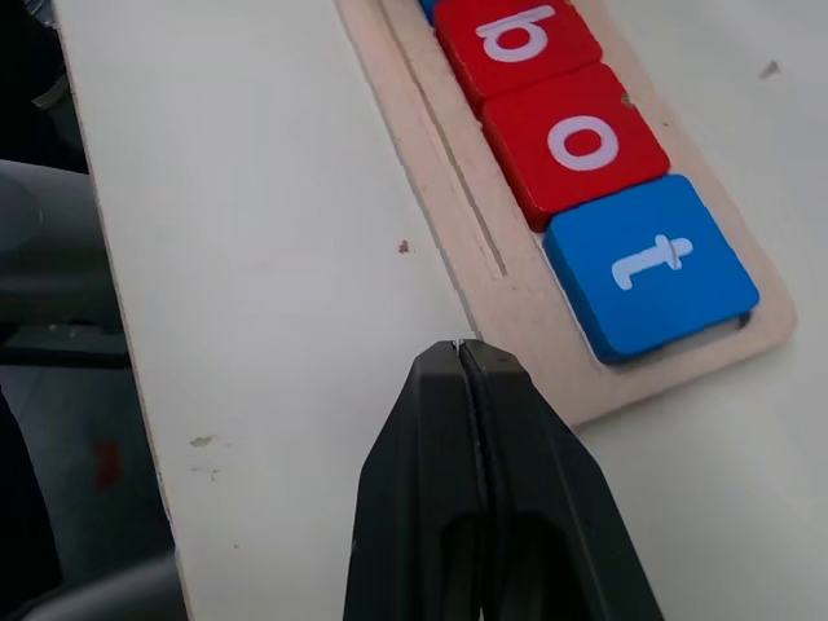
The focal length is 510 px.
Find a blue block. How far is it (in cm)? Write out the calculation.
Pixel: (648, 271)
Edge pixels: (569, 297), (722, 236)
Span in the image = sqrt((722 - 569)^2 + (297 - 236)^2) = 165 px
True span ≈ 3.3 cm
Distance = focal length * true span / span in the image = 510 * 3.3 / 165 = 10.2 cm
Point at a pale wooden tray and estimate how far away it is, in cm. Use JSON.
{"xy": [505, 277], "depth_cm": 10.8}
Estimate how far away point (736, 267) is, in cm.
9.9
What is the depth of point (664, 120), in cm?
11.8
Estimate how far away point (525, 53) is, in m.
0.12
